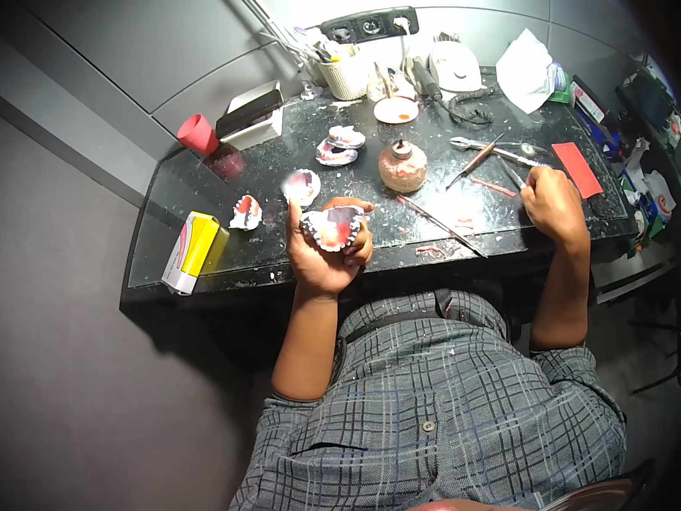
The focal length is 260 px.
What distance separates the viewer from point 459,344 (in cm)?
29.7

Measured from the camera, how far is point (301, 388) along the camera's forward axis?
14.58 inches

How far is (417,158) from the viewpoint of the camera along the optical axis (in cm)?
35.9

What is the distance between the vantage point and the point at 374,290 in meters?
0.478

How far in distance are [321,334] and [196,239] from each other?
29.1cm

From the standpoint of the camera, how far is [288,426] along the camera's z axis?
316 millimetres

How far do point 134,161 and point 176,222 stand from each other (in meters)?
0.311

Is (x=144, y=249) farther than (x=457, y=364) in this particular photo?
Yes

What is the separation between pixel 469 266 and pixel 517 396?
0.280m

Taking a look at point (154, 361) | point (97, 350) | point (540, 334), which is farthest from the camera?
point (154, 361)

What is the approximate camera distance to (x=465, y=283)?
44.3 cm

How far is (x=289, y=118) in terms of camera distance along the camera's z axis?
1.773 ft

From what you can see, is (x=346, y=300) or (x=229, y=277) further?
(x=346, y=300)

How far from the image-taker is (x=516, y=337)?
1.809ft

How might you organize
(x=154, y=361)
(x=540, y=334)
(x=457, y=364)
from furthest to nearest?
(x=154, y=361), (x=540, y=334), (x=457, y=364)

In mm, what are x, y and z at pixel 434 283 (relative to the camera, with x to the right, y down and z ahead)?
(171, 48, 454)

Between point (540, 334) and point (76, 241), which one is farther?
point (76, 241)

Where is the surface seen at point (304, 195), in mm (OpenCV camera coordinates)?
(-57, -97, 413)

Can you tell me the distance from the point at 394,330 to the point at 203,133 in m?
0.590

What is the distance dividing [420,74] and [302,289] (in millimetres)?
494

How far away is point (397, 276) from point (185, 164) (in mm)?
621

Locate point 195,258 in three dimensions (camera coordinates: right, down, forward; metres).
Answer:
(-0.268, 0.003, 0.436)

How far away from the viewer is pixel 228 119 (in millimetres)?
499
